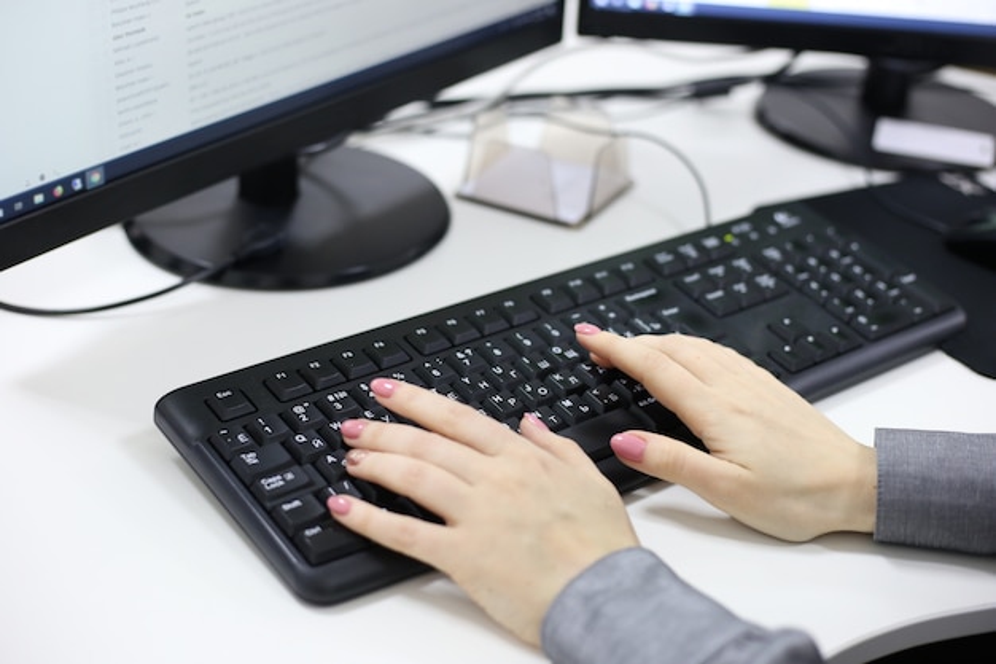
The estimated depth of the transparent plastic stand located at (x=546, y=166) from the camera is 1194 mm.
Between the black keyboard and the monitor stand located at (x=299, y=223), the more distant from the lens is the monitor stand.
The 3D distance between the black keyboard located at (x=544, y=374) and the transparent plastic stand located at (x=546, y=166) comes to 289 mm.
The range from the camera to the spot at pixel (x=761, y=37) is 1230 mm.
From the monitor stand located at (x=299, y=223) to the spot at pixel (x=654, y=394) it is 285 mm.
